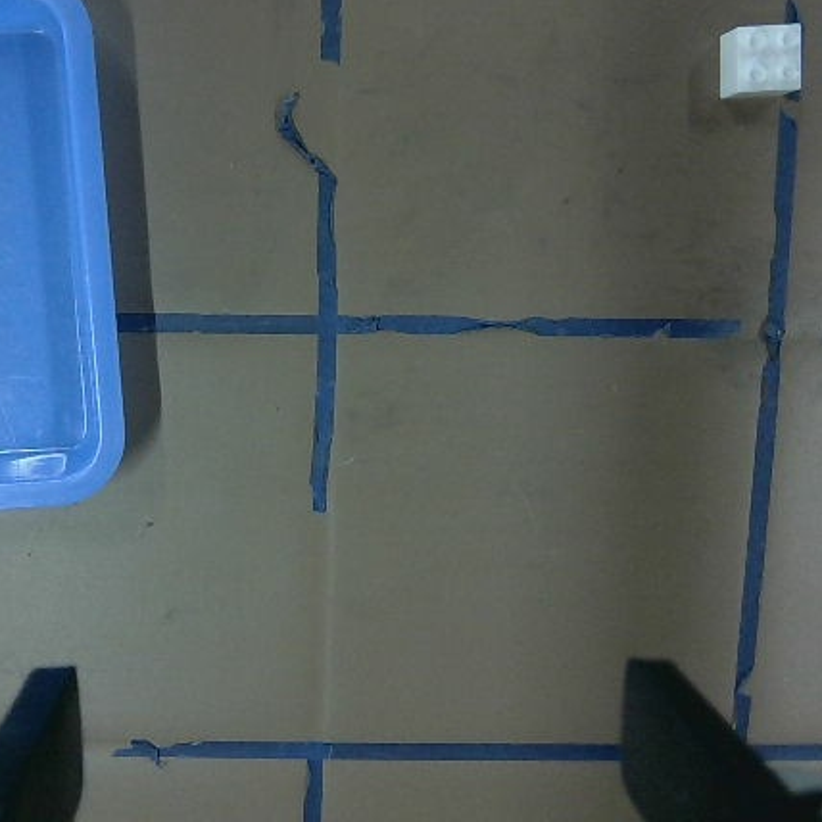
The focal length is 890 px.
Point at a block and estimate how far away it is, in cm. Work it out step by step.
Pixel: (761, 54)
Opposite edges: (721, 61), (799, 61)
Size in pixels = 799 - 721 = 78 px
True size ≈ 3.6 cm
Depth = focal length · true size / size in pixels = 890 · 3.6 / 78 = 41.1 cm
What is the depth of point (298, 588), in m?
0.49
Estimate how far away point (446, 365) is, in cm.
47.4
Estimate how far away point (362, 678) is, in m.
0.49
